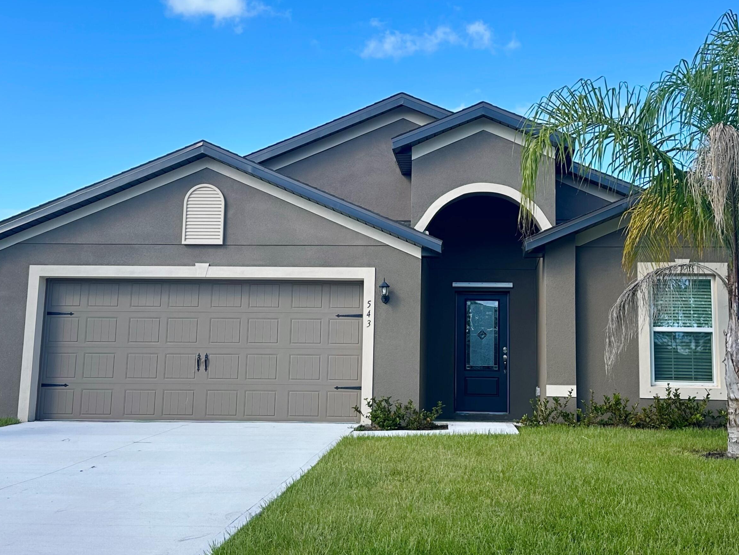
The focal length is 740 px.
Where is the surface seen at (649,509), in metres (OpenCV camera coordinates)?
(2.16, 1.78, 5.63)

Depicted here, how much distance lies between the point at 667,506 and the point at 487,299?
8.18 meters

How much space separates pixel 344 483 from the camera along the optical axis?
6763 mm

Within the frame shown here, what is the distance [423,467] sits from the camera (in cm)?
750

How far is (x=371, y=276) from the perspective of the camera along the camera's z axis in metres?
11.7

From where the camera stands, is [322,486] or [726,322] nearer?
[322,486]

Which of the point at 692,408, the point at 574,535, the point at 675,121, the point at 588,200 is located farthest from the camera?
the point at 588,200

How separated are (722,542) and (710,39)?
6.00m

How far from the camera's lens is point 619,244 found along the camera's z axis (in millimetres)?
11670

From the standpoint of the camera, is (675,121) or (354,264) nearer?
(675,121)

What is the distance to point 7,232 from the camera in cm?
1214

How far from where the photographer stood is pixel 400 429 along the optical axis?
11.2m

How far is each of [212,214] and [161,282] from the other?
1.42m

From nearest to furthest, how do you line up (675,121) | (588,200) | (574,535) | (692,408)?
1. (574,535)
2. (675,121)
3. (692,408)
4. (588,200)

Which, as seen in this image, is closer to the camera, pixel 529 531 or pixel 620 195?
pixel 529 531

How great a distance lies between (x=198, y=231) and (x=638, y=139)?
6.97 m

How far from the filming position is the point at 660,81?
336 inches

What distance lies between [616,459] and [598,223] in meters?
4.65

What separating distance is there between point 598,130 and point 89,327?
852 cm

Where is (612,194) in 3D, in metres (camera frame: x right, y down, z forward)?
(4.44, -1.51, 13.17)

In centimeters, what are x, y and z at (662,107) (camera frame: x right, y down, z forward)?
(346, -200, 846)

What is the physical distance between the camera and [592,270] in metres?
11.7

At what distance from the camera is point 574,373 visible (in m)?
11.5
